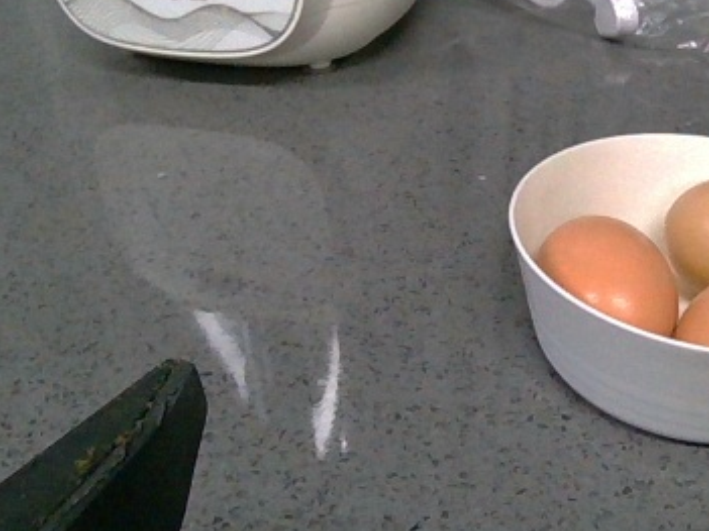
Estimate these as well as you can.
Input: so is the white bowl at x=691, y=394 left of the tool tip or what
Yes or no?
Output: No
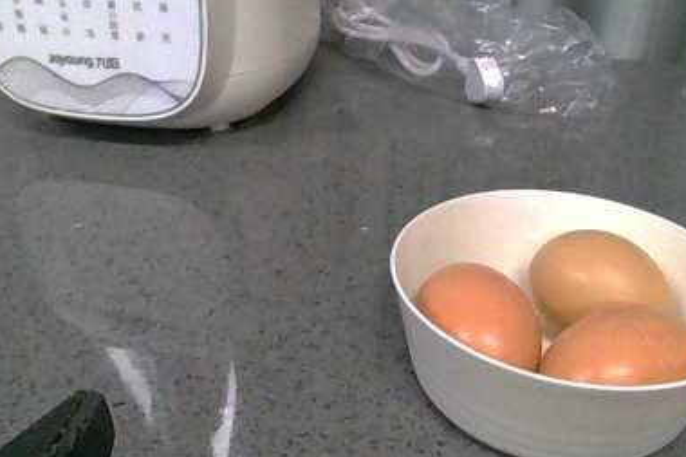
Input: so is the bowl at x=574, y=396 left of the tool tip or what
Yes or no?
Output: No
